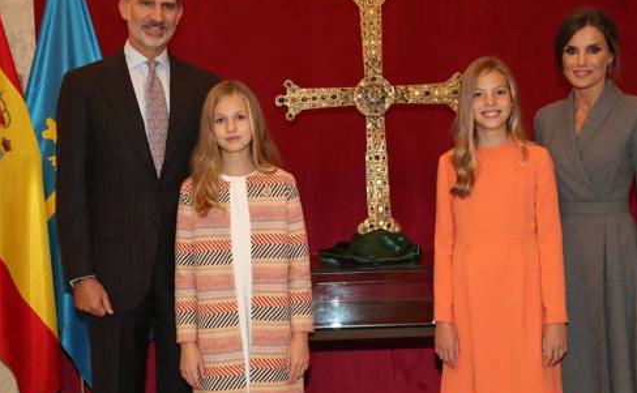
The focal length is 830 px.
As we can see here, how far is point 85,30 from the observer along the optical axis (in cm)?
368

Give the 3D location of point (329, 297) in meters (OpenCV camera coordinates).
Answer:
(0.04, 0.38, 3.17)

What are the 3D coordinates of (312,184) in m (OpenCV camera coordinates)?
(-0.03, -0.06, 4.11)

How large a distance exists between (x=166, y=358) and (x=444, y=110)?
6.42 feet

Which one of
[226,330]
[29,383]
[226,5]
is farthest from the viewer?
[226,5]

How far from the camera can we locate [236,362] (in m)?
2.56

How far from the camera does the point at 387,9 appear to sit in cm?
410

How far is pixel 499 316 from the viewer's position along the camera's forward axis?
265 cm

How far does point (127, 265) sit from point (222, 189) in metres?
0.46

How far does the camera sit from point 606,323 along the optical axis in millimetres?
2772

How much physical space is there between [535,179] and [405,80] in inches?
61.1

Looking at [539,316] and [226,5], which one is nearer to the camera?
[539,316]

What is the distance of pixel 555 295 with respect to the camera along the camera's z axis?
2610 millimetres

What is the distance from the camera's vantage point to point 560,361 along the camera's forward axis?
2768 mm

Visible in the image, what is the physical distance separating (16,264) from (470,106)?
1892 mm

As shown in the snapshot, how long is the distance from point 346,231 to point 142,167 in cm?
153

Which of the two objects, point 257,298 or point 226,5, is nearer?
point 257,298

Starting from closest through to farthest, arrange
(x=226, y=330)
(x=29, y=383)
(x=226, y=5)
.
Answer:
1. (x=226, y=330)
2. (x=29, y=383)
3. (x=226, y=5)

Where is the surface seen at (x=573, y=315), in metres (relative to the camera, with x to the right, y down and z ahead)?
(0.85, 0.40, 2.79)

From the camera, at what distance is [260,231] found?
103 inches

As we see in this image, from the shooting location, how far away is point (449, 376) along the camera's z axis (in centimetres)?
273

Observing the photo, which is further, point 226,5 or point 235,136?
point 226,5

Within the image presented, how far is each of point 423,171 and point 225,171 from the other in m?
1.63
